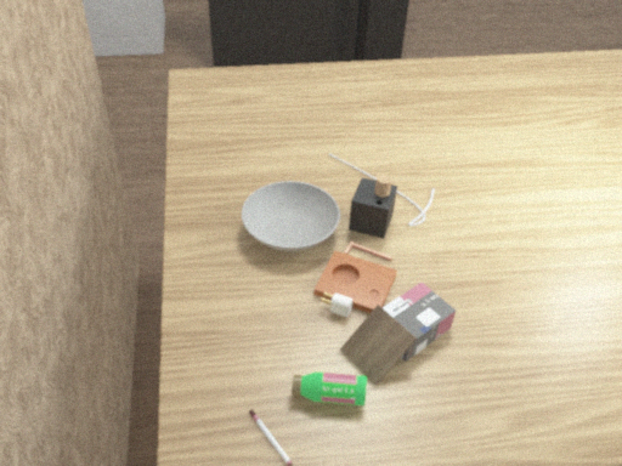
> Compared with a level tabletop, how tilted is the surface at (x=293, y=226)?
~0°
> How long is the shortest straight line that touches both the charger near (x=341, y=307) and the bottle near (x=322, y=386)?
~13 centimetres
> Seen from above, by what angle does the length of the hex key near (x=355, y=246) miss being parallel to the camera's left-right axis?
~26°
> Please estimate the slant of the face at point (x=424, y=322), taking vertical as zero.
~89°
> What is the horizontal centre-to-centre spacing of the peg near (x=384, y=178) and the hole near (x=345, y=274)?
~17 centimetres
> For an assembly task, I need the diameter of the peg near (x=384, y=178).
~3 centimetres
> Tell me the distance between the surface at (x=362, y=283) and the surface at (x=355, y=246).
~10 centimetres
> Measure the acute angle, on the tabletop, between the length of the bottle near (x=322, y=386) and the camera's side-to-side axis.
~5°
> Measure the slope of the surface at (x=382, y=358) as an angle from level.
~36°
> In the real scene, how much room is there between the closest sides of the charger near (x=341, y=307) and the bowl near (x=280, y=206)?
~10 centimetres
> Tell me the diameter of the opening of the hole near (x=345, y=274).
~5 centimetres
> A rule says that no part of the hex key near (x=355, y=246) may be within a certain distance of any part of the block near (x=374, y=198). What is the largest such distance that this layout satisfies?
~3 centimetres
